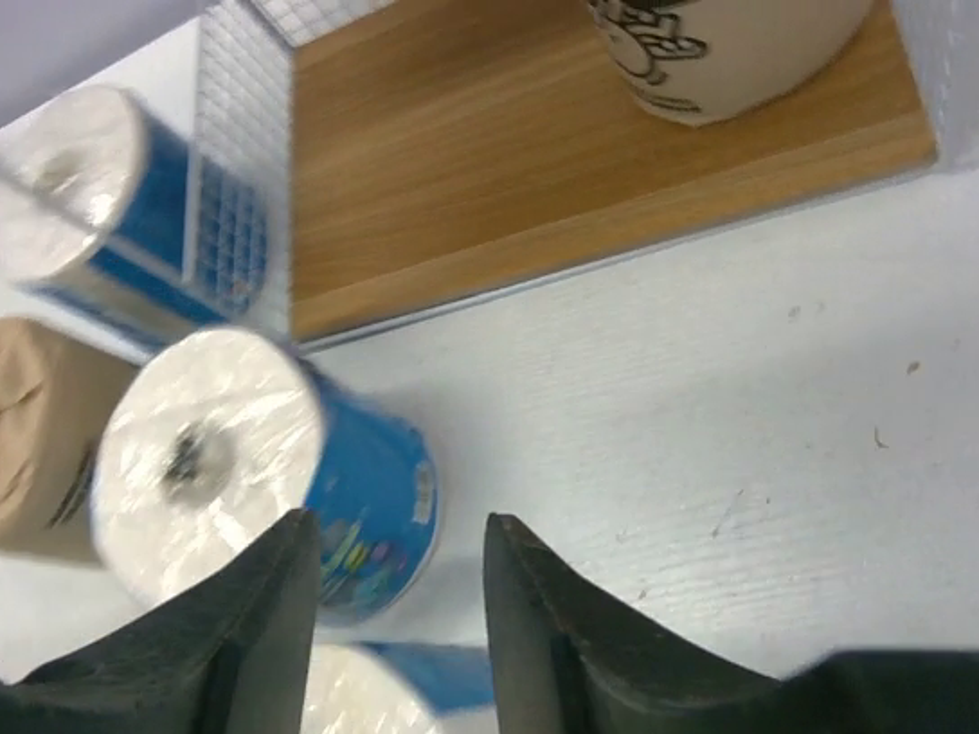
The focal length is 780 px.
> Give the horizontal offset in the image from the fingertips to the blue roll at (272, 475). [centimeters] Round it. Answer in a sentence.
The left-right offset of the blue roll at (272, 475) with respect to the end effector is 5 centimeters left.
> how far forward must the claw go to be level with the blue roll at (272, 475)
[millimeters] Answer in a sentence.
Depth-wise, along the approach, the blue roll at (272, 475) lies in front of the fingers by 80 millimeters.
